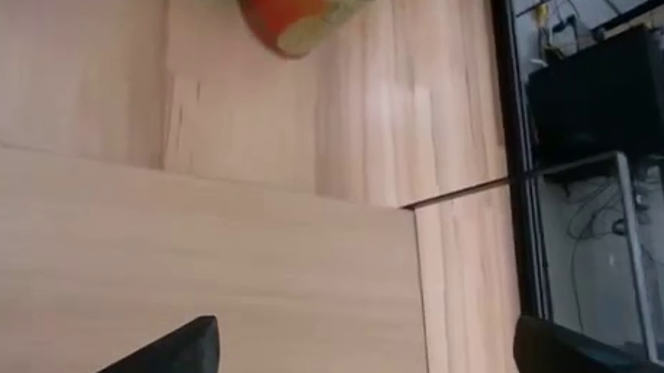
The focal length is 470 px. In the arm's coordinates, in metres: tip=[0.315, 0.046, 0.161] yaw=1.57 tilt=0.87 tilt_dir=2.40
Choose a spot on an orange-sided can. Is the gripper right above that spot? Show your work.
Orange-sided can: pixel (303, 10)
Where the gripper would land: (165, 349)
Offset right in the picture: about 0.067 m
Offset up in the picture: about 0.211 m
Picture right, in the arm's axes = (cos(yaw), sin(yaw)) = (cos(1.57), sin(1.57)) = (0.001, 1.000)
Picture up, in the arm's axes = (-sin(yaw), cos(yaw)) = (-1.000, 0.001)
Move = offset right * picture right + offset up * picture up = 0.067 * (0.001, 1.000) + 0.211 * (-1.000, 0.001) = (-0.211, 0.067) m
New position = tip + move = (0.315, 0.046) + (-0.211, 0.067) = (0.104, 0.113) m
Length of the move = sqrt((-0.211)^2 + 0.067^2) = 0.221 m
Lined up (within 0.02 m)? 0.221 >= 0.02, so no
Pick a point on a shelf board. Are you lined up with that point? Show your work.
Shelf board: pixel (131, 292)
Where the gripper would land: (165, 349)
Offset right in the picture: about -0.017 m
Offset up in the picture: about 0.024 m
Picture right, in the arm's axes = (cos(yaw), sin(yaw)) = (cos(1.57), sin(1.57)) = (0.001, 1.000)
Picture up, in the arm's axes = (-sin(yaw), cos(yaw)) = (-1.000, 0.001)
Move = offset right * picture right + offset up * picture up = -0.017 * (0.001, 1.000) + 0.024 * (-1.000, 0.001) = (-0.024, -0.017) m
New position = tip + move = (0.315, 0.046) + (-0.024, -0.017) = (0.291, 0.029) m
Length of the move = sqrt((-0.024)^2 + (-0.017)^2) = 0.029 m
Lined up (within 0.02 m)? 0.029 >= 0.02, so no
